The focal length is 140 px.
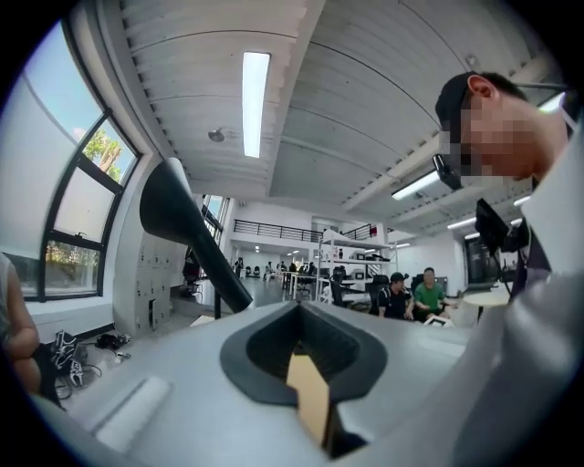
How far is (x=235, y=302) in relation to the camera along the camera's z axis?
214 mm

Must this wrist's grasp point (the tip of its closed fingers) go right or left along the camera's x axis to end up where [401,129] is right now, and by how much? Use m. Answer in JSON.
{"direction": "right", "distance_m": 1.318}

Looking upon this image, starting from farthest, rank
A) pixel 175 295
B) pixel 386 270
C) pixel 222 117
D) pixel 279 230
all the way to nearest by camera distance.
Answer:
pixel 279 230 > pixel 386 270 > pixel 175 295 > pixel 222 117

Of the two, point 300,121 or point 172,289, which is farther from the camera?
point 172,289

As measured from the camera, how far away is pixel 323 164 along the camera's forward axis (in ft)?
6.899

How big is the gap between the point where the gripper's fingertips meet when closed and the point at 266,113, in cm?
188.1

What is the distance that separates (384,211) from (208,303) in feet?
16.039

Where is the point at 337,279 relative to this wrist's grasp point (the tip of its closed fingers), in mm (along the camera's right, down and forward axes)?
(671, 707, 2011)

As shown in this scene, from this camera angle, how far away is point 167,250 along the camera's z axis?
1.684 metres

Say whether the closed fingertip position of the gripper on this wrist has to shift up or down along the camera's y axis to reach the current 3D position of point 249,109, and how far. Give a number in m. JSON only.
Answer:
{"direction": "up", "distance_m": 1.165}

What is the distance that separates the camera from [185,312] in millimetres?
2021

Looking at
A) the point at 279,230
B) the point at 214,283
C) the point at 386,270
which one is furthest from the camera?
the point at 279,230

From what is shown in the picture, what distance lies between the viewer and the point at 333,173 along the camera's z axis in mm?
2293

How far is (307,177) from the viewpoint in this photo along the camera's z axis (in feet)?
8.065

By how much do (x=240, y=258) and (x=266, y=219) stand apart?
2039 mm

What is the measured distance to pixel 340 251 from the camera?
2869 mm

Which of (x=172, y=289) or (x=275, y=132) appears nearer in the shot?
(x=275, y=132)

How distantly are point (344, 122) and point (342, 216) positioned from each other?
93.36 inches

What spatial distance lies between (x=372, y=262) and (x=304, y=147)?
8.989 feet

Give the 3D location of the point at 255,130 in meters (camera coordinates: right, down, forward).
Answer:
(-0.413, -1.051, 1.195)

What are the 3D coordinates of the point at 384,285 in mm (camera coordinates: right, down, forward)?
(1604, 940, 2137)

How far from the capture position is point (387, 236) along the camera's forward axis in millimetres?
3622

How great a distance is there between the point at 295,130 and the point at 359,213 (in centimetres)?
275.6

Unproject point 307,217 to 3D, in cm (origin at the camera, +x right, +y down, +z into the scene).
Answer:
(52.4, -63.7, 564.1)

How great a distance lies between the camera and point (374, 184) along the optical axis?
2.337 metres

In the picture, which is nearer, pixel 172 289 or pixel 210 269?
pixel 210 269

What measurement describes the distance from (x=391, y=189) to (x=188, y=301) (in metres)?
4.682
